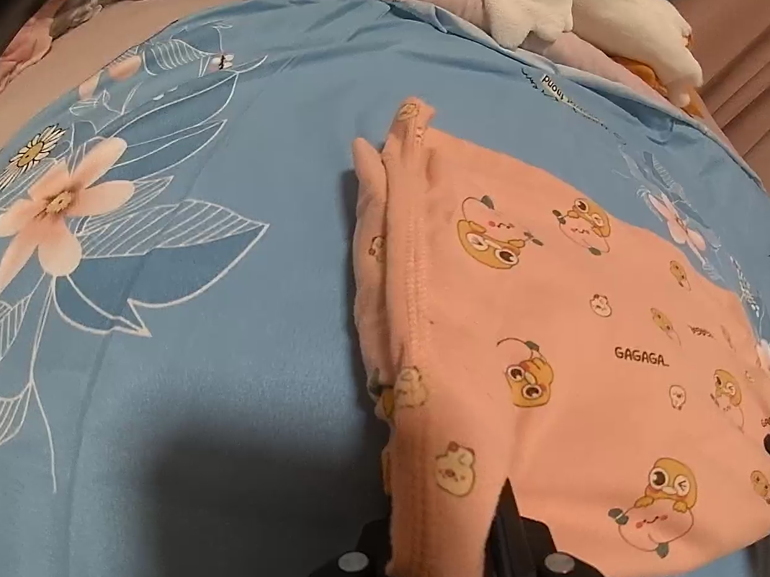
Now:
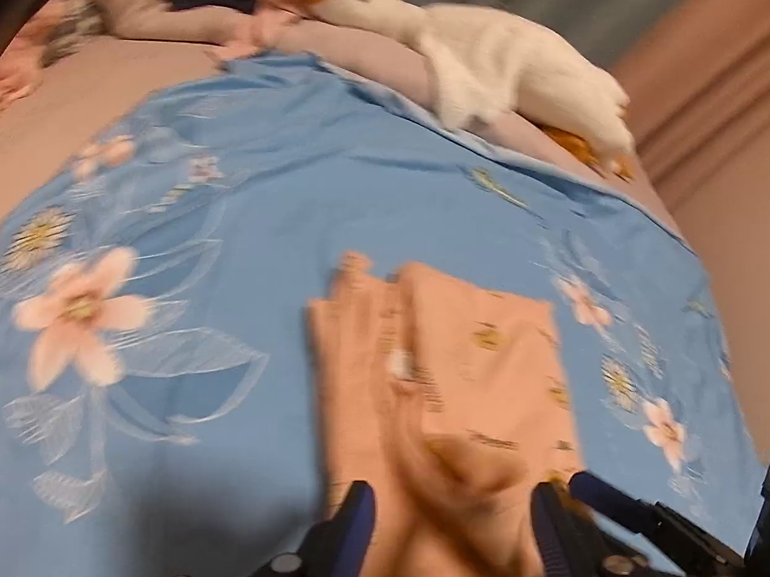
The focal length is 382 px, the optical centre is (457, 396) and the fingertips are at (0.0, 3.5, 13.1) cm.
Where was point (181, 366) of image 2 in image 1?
[150, 244]
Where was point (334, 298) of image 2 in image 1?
[387, 149]
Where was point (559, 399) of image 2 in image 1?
[672, 317]
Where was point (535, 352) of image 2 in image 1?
[640, 260]
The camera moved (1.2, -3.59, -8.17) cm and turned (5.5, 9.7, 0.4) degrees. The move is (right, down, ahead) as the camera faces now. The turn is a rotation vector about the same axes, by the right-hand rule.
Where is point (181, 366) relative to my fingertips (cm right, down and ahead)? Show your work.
Same point in image 1: (150, 244)
Lens distortion: too large to triangulate
Depth by eye ≈ 17.5 cm
Right of the camera ≈ -15.7 cm
Down from the camera ≈ -1.7 cm
Offset = (right, down, depth) - fingertips = (-15.7, -1.7, 17.5) - (0.0, 3.5, 13.1) = (-15.7, -5.2, 4.4) cm
Would closing now pinch that exact spot? no
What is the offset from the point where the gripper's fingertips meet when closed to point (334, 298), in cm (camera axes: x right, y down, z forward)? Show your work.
Same point in image 1: (387, 149)
Lens distortion: too large to triangulate
Depth by eye ≈ 23.0 cm
Right of the camera ≈ -7.8 cm
Down from the camera ≈ -6.3 cm
Offset = (right, down, depth) - fingertips = (-7.8, -6.3, 23.0) - (0.0, 3.5, 13.1) = (-7.8, -9.8, 9.9) cm
Would closing now pinch that exact spot? no
